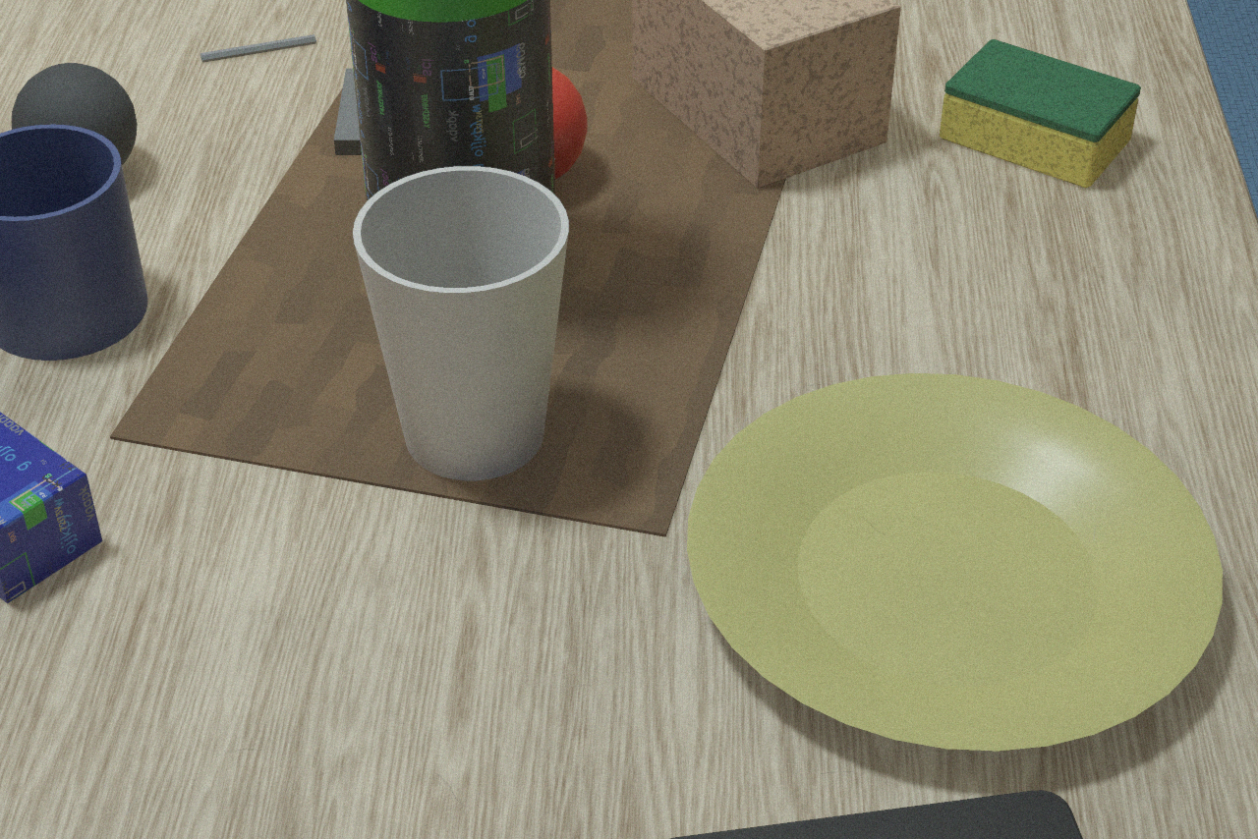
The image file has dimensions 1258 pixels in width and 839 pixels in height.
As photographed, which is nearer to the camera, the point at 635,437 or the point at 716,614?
the point at 716,614

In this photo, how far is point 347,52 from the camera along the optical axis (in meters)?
1.11

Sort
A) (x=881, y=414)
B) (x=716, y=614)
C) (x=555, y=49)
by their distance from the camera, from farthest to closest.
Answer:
1. (x=555, y=49)
2. (x=881, y=414)
3. (x=716, y=614)

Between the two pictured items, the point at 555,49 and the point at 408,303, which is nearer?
the point at 408,303

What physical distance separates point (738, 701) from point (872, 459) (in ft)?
0.47

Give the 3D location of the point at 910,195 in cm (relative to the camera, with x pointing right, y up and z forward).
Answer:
(14.1, 11.2, 100.7)

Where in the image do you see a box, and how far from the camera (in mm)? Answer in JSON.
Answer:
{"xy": [771, 77], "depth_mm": 968}

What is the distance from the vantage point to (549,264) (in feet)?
2.56

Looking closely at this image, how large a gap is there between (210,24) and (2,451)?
1.327ft

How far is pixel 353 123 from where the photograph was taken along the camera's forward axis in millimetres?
1036

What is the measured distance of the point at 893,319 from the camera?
0.93 m

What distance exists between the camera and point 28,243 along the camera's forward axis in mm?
865

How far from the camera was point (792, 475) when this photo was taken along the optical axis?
836mm

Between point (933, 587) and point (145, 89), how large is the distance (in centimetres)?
53.4

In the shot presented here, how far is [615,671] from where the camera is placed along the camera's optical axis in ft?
2.52

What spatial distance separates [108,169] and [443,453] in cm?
21.8

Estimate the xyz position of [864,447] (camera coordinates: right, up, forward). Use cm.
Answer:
(10.0, -1.2, 85.1)

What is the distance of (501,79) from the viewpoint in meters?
0.85
